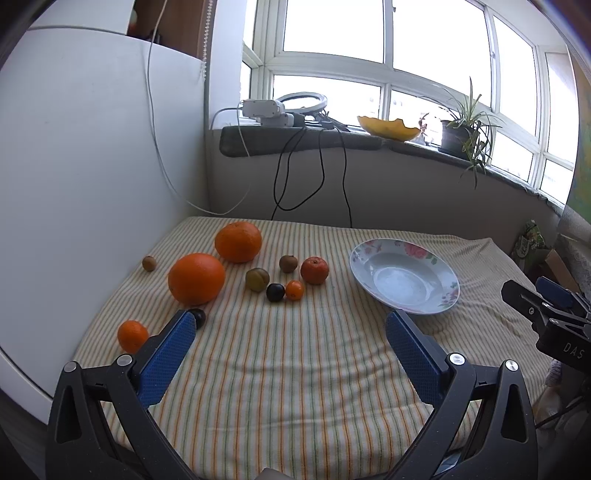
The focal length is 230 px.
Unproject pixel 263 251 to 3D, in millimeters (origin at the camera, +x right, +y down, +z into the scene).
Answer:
(-47, 12, 385)

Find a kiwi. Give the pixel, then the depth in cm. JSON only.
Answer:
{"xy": [287, 263], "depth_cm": 33.2}

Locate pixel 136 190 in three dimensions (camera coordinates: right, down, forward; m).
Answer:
(-0.262, -0.092, 0.311)

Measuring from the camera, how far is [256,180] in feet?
1.91

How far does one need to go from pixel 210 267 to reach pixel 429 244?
1.442 ft

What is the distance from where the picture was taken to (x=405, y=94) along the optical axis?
101.7 centimetres

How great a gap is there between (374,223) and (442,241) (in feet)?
0.72

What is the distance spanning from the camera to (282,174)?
56.4cm

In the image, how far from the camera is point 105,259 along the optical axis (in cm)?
24.9

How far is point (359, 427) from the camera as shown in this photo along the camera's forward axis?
0.466ft

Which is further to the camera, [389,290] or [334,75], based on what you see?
[334,75]

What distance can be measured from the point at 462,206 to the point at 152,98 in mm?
856

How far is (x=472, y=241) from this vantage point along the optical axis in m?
0.44

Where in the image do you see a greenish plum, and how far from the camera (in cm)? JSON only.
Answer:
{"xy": [256, 279], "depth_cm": 29.3}

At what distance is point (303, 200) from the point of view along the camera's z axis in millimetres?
597

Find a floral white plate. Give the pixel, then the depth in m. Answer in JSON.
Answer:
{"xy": [404, 280], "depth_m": 0.319}

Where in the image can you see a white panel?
[74, 166]

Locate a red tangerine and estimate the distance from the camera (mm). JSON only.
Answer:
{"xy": [314, 270], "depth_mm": 306}

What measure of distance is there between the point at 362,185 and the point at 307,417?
0.55 metres

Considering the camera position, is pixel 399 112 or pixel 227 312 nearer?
pixel 227 312

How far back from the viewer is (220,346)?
0.711 feet

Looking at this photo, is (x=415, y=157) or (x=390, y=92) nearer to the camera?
(x=415, y=157)
